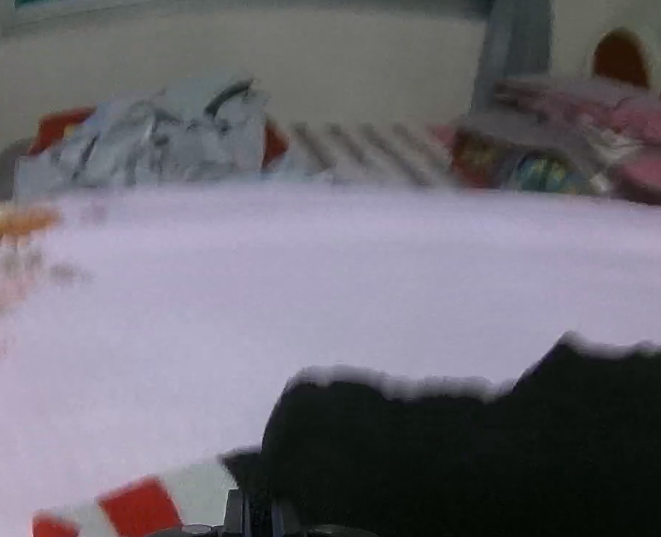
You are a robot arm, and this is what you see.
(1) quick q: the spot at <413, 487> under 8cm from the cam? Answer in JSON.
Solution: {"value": false}
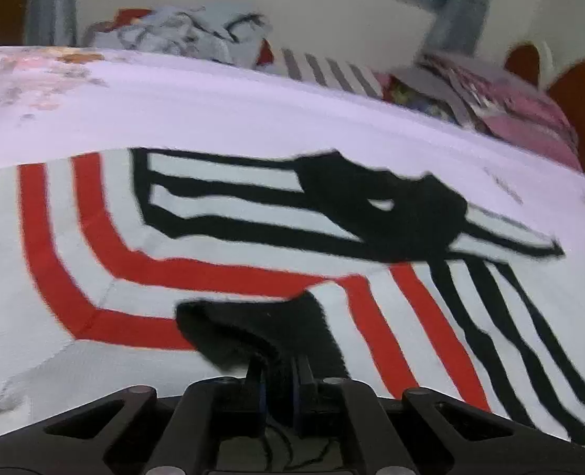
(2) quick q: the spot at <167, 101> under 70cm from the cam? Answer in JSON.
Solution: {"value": true}
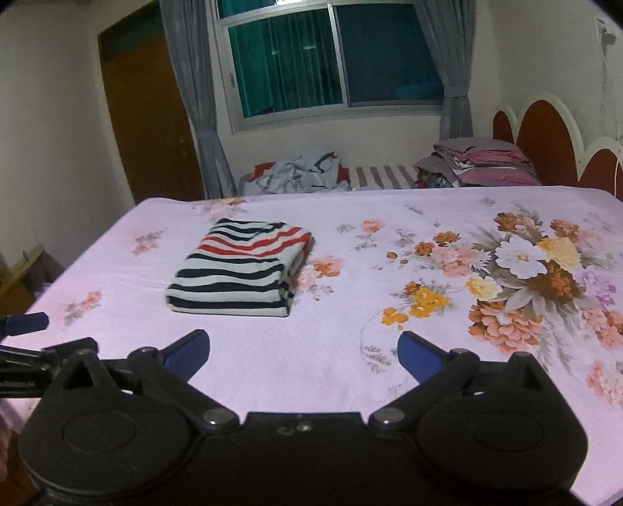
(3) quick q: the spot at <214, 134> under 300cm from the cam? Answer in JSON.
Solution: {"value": true}
